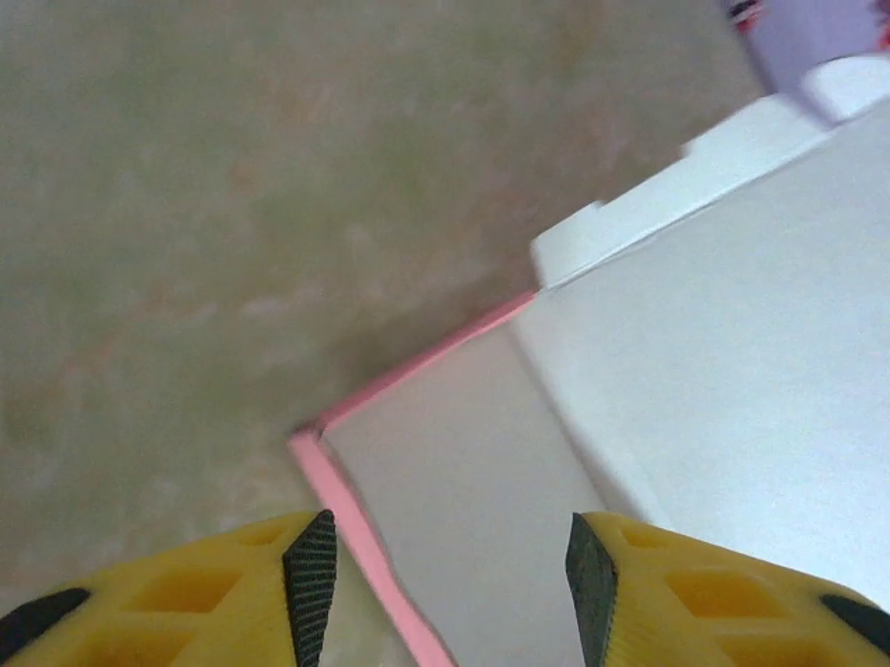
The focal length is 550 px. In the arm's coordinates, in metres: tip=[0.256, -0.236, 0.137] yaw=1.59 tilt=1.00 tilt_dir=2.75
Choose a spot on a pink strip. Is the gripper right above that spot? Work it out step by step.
Pink strip: pixel (511, 309)
Spot straight below the gripper: (269, 522)
Offset right in the image ≈ 0.109 m
Offset up in the image ≈ 0.108 m
Image right, in the arm's axes = (cos(yaw), sin(yaw)) = (cos(1.59), sin(1.59)) = (-0.019, 1.000)
Image up, in the arm's axes = (-sin(yaw), cos(yaw)) = (-1.000, -0.019)
Move = offset right × image right + offset up × image up = 0.109 × (-0.019, 1.000) + 0.108 × (-1.000, -0.019) = (-0.110, 0.107) m
Target = tip + move = (0.256, -0.236) + (-0.110, 0.107) = (0.146, -0.129) m
Length of the move = √((-0.110)² + 0.107²) = 0.153 m
Lined up (within 0.02 m)? 0.153 ≥ 0.02, so no
